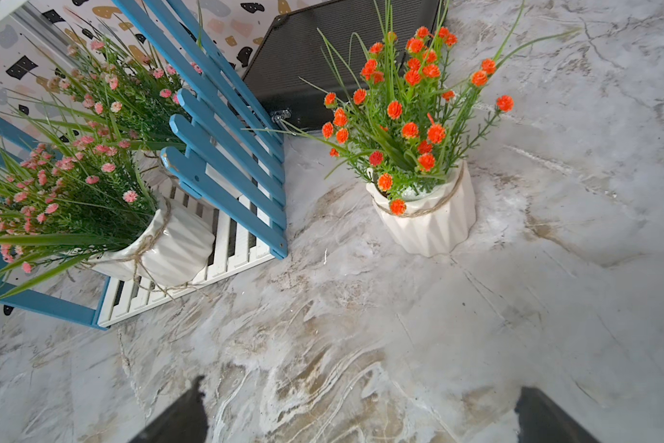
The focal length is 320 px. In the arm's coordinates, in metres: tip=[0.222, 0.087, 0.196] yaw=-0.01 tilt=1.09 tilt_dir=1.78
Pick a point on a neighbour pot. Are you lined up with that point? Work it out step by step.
Neighbour pot: at (166, 256)
Spot straight below the gripper: (463, 434)
Error right in the picture ~ -0.291 m
Error up in the picture ~ 0.159 m
Picture right, in the arm's axes = (cos(yaw), sin(yaw)) = (cos(-0.01), sin(-0.01)) = (1.000, -0.010)
Picture up, in the arm's axes = (-sin(yaw), cos(yaw)) = (0.010, 1.000)
Move = error right * picture right + error up * picture up = -0.291 * (1.000, -0.010) + 0.159 * (0.010, 1.000) = (-0.289, 0.162) m
Target = tip + move = (0.222, 0.087) + (-0.289, 0.162) = (-0.067, 0.249) m
Length of the move = sqrt((-0.289)**2 + 0.162**2) = 0.331 m
Lined up (within 0.02 m)? 0.331 >= 0.02, so no
